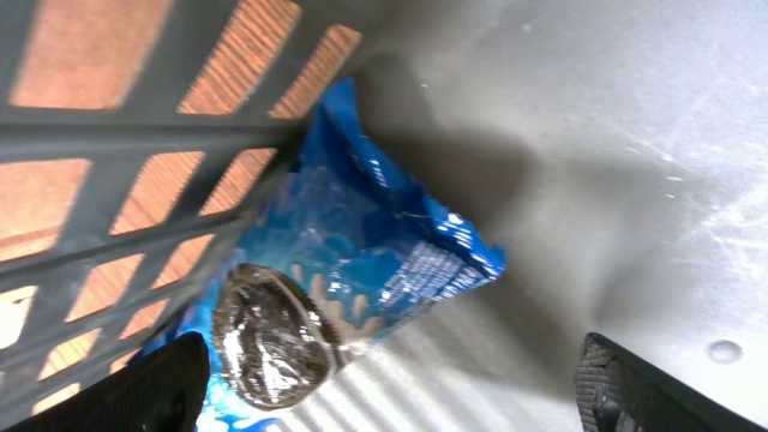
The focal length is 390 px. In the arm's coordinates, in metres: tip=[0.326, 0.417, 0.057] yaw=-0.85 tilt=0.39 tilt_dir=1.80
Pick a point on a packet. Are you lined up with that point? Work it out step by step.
Packet: pixel (355, 252)
Going straight down, the gripper lands at: (394, 335)
Error right in the image ≈ -0.010 m
Error up in the image ≈ 0.022 m
Image right, in the arm's axes = (cos(yaw), sin(yaw)) = (cos(-0.85), sin(-0.85)) = (0.660, -0.751)
Image up, in the arm's axes = (-sin(yaw), cos(yaw)) = (0.751, 0.660)
Move = error right × image right + error up × image up = -0.010 × (0.660, -0.751) + 0.022 × (0.751, 0.660) = (0.010, 0.022) m
Goal = tip + move = (0.326, 0.417) + (0.010, 0.022) = (0.336, 0.439) m
Distance to move = √(0.010² + 0.022²) = 0.024 m
Lined up (within 0.02 m)? 0.024 ≥ 0.02, so no
